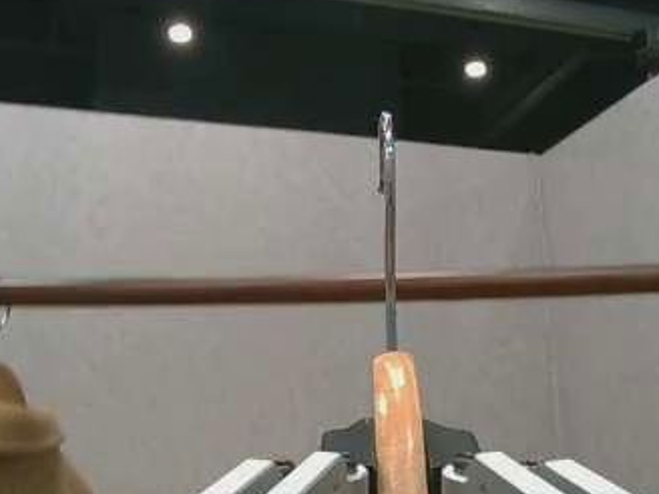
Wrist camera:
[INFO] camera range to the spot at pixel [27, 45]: 5.5 m
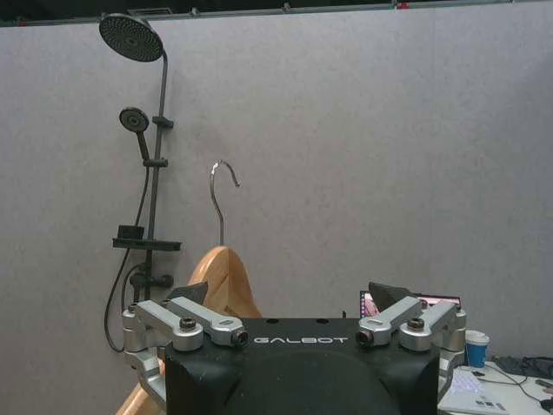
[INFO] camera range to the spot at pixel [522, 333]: 1.3 m
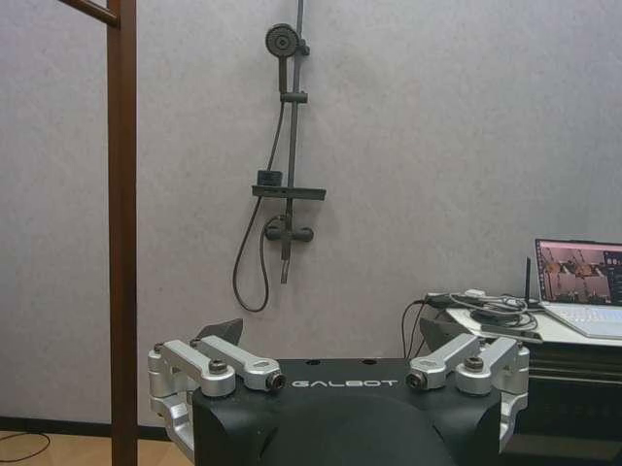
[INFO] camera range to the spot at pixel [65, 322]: 1.6 m
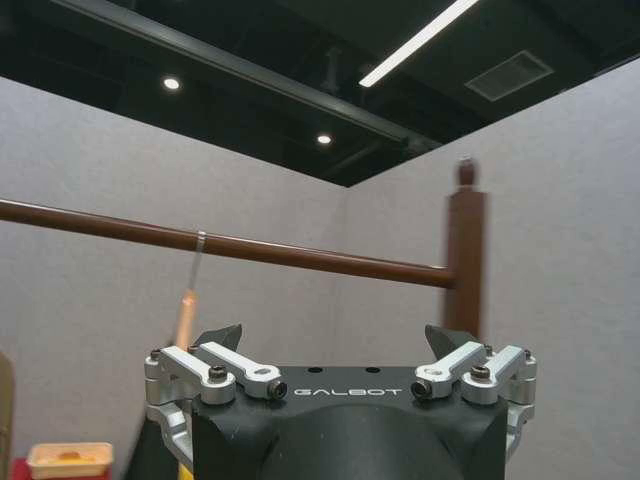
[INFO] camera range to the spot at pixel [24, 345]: 1.7 m
